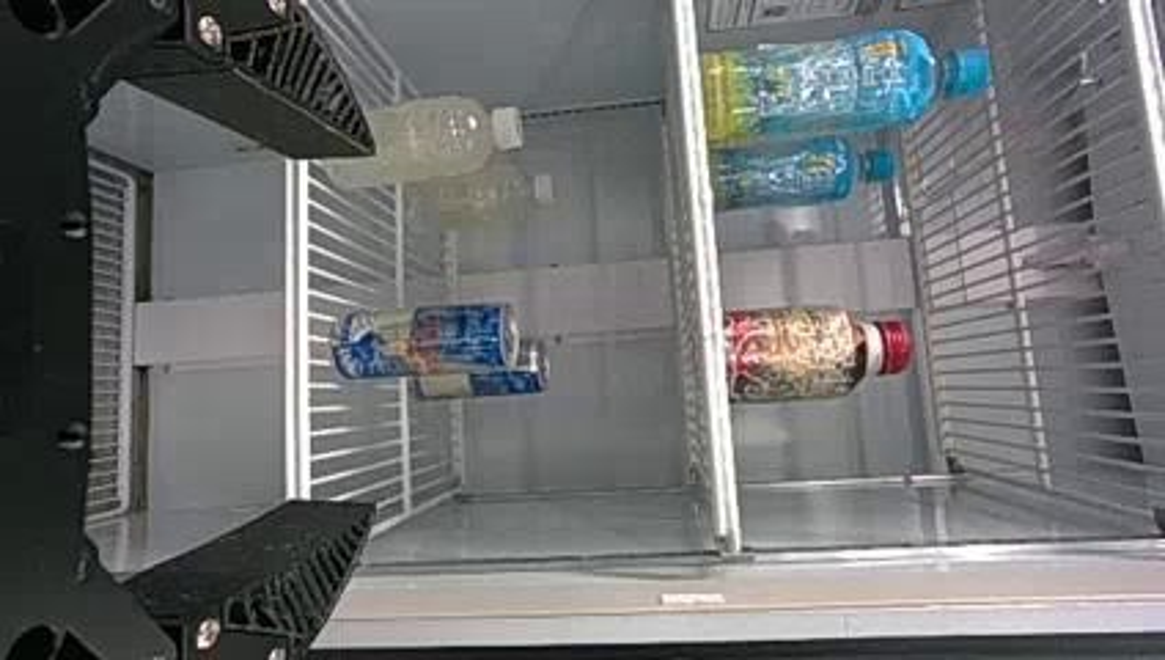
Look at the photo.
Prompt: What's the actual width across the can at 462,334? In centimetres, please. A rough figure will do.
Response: 5 centimetres

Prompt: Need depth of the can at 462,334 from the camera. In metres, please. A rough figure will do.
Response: 0.45 metres

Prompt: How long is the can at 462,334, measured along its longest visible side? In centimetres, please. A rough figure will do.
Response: 8 centimetres

